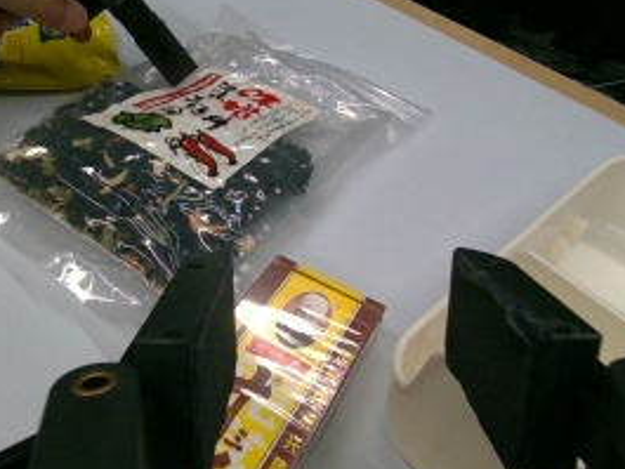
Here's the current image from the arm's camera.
A straight line from the box @ <295, 368> to the point at <456, 385> would be 7.9 centimeters long.
The distance from the point at <213, 159> to the point at <29, 309> is 12.4 centimeters.
A string stretched from the point at <479, 41> to the point at <553, 225> would measure 33.0 centimeters.
The distance between the camera and the point at <553, 225> comes out to 26.7 centimeters.
The point at <189, 387> lies at a distance from the point at <178, 378> of about 0.2 centimeters.
Seen from the camera, of the point at <213, 159> and the box @ <295, 368> the further one is the point at <213, 159>.
The camera is separated from the point at <479, 41> by 53.2 centimeters.
Along the camera's viewing axis, the point at <189, 387> is 6.9 centimeters out.
